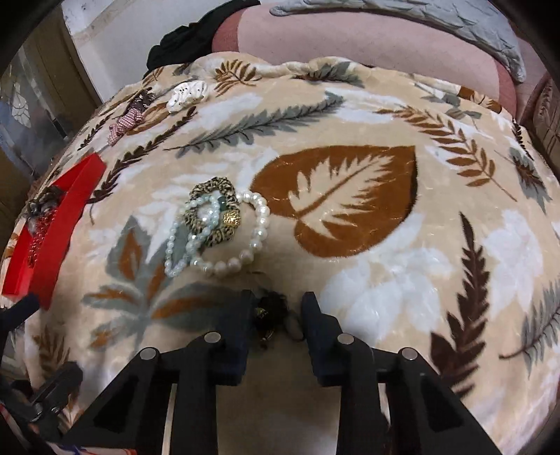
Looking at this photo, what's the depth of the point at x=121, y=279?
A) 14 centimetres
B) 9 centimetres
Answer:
A)
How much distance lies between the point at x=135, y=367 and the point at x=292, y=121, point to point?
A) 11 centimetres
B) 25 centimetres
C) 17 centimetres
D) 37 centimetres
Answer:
B)
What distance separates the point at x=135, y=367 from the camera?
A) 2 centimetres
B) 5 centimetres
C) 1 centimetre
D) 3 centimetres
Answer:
B)
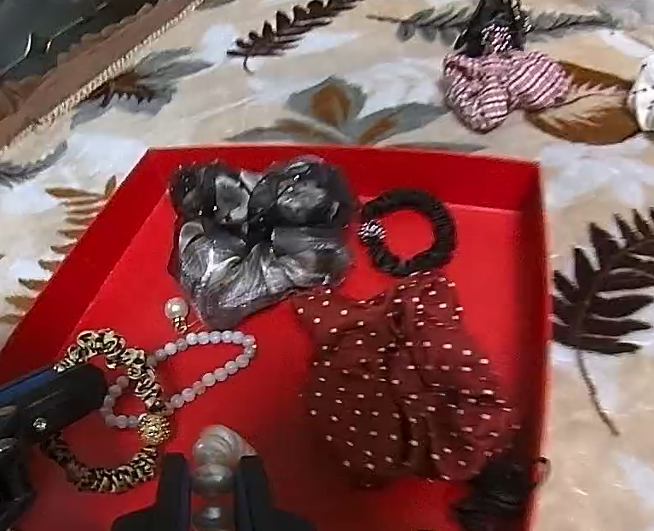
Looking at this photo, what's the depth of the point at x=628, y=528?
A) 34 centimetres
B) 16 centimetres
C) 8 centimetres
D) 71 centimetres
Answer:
B)
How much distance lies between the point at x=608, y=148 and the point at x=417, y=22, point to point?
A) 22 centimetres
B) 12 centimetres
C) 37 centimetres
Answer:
A)
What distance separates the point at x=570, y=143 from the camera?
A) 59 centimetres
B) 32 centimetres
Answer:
B)
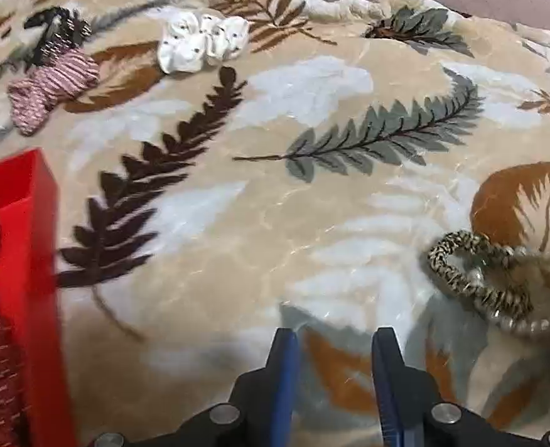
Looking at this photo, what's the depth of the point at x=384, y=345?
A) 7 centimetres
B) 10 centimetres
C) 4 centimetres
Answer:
B)
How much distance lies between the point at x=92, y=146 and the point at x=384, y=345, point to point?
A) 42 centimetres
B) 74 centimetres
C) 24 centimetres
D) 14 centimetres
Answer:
C)
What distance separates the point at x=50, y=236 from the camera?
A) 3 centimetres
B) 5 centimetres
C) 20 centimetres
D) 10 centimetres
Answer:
C)
